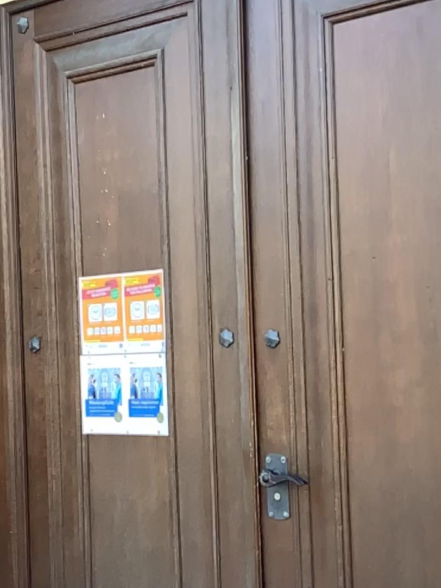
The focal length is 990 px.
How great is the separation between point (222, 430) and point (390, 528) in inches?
27.5

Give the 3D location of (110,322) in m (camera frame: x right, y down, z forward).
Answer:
(-0.41, 0.11, 3.72)

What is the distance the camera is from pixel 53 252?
391 cm

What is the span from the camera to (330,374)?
3.17 meters

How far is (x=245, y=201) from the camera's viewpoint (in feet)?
11.1

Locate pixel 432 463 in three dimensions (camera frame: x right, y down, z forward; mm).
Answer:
(642, 512, 2963)

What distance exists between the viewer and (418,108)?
3.02 m

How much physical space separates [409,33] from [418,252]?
67 cm

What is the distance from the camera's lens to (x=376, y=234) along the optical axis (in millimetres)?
3089

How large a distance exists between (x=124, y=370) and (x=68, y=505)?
2.02 ft

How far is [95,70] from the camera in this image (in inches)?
150

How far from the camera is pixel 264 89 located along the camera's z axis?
11.0 ft

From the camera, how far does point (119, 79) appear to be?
12.2ft

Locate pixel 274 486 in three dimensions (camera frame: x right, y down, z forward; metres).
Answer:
(0.18, 0.64, 3.27)

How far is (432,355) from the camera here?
117 inches
